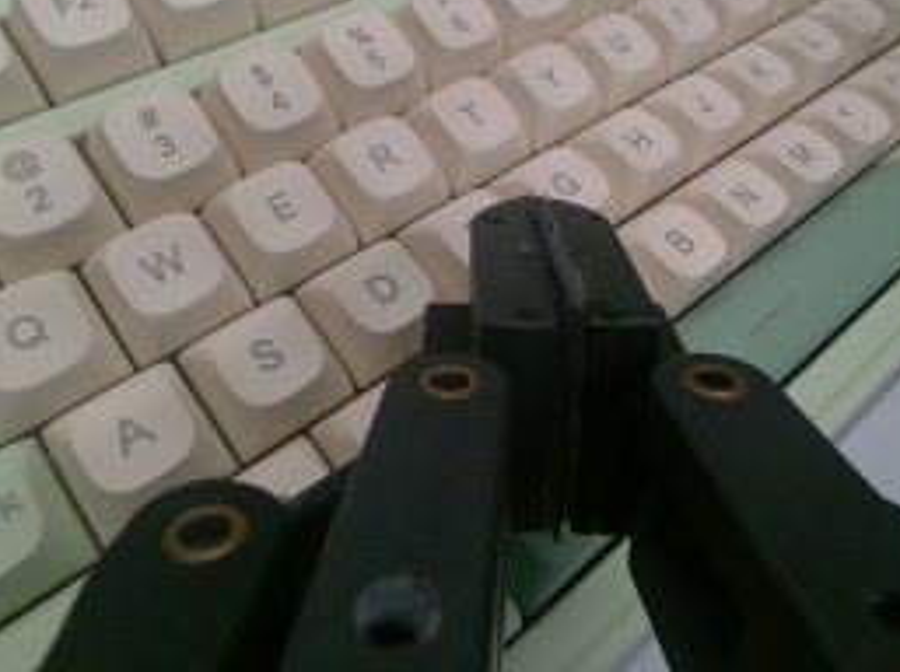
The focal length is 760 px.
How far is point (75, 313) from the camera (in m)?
0.098
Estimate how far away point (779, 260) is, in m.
0.131
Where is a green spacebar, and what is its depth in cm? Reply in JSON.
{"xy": [779, 309], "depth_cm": 12.4}
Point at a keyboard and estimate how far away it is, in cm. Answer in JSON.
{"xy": [92, 250], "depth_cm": 10.6}
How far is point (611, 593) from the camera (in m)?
0.100
